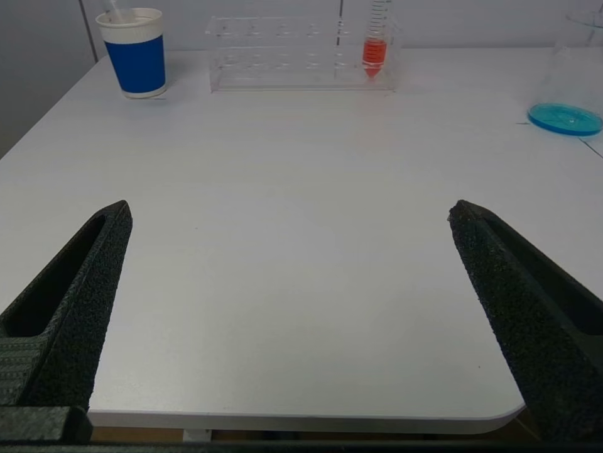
**Question:** Tell me the distance from the viewpoint to the point at (433, 236). Use a full sentence.
**Answer:** Measured from the camera, the point at (433, 236) is 31.9 centimetres away.

**Question:** Range to the point at (300, 206)? Use a full sentence.
**Answer:** The point at (300, 206) lies at roughly 34.2 centimetres from the camera.

**Question:** Between the point at (272, 182) and the point at (147, 409), how far is it? Use a full sentence.
**Answer:** The real-world distance between the point at (147, 409) and the point at (272, 182) is approximately 21.6 centimetres.

**Question:** How far off is the point at (147, 409) from whoever took this picture? Use a full sentence.
**Answer:** The depth at the point at (147, 409) is 20.7 centimetres.

**Question:** If you measured from the camera, how much farther would the point at (499, 146) be than the point at (272, 182)? Use a full sentence.
**Answer:** In this image, the point at (499, 146) is behind the point at (272, 182) by roughly 6.1 centimetres.

**Question:** How far from the camera would you say the point at (9, 272) is? Use a full sentence.
**Answer:** In camera coordinates, the point at (9, 272) has a depth of 27.4 centimetres.

**Question:** How far does the camera sit from the point at (10, 102)? Use a full sentence.
**Answer:** In this image, the depth of the point at (10, 102) is roughly 73.0 centimetres.

**Question:** How far apart are the point at (9, 272) and the point at (10, 102) in real space, point to point? Use a full sentence.
**Answer:** The distance from the point at (9, 272) to the point at (10, 102) is 64.2 centimetres.

